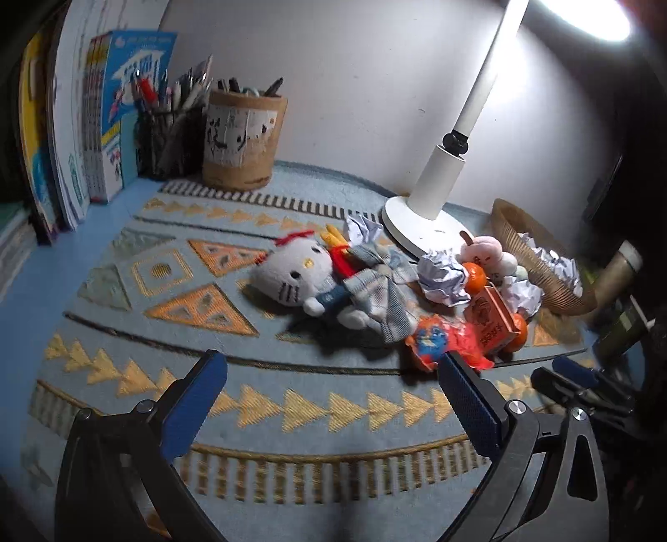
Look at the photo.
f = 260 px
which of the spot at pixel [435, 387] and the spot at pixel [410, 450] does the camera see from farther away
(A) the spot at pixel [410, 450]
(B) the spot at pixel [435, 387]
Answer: (B) the spot at pixel [435, 387]
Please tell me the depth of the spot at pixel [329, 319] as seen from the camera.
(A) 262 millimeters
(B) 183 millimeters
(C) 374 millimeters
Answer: (B) 183 millimeters
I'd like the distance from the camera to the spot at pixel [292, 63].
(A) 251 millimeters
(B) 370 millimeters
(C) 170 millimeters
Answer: (A) 251 millimeters
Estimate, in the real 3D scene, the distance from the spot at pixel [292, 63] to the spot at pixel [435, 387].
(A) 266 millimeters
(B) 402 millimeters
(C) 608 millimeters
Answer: (B) 402 millimeters
